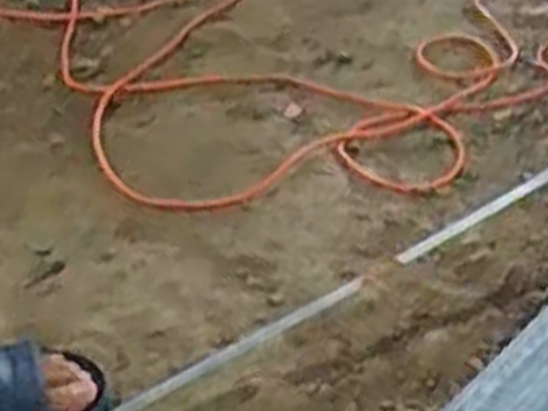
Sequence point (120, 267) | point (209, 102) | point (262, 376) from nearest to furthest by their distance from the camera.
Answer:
point (262, 376) → point (120, 267) → point (209, 102)

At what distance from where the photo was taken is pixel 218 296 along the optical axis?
3.369 feet

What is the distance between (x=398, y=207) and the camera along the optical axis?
3.613 ft

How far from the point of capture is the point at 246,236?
1089 millimetres

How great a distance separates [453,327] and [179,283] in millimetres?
276

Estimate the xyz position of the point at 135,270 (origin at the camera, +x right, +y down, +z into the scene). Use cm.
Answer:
(-14.0, 6.6, 107.0)

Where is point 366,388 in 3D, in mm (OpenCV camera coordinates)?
(82, 163, 922)

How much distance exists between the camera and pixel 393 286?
1.013 m

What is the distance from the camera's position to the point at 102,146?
1.267 meters

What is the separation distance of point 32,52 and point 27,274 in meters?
0.485

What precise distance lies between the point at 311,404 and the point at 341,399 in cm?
2.7

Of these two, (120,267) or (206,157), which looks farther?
(206,157)

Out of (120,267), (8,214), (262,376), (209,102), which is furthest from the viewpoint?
(209,102)

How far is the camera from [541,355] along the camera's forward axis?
0.647m

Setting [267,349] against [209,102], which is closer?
[267,349]

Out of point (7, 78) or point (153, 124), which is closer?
point (153, 124)

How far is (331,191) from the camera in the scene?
1124mm

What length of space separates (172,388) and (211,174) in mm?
321

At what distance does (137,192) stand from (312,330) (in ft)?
0.991

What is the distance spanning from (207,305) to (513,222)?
323 millimetres

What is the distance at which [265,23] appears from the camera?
147.7 centimetres

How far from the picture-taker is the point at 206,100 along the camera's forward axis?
4.372 ft

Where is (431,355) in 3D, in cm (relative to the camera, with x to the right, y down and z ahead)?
(14.4, 13.8, 94.2)
